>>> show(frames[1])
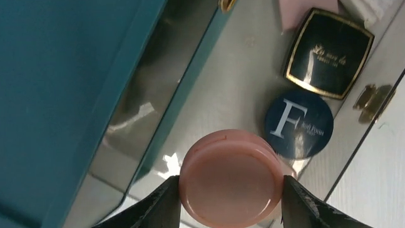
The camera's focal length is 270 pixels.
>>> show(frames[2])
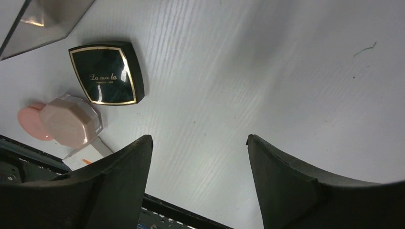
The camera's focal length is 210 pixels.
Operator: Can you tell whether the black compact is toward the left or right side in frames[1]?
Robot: right
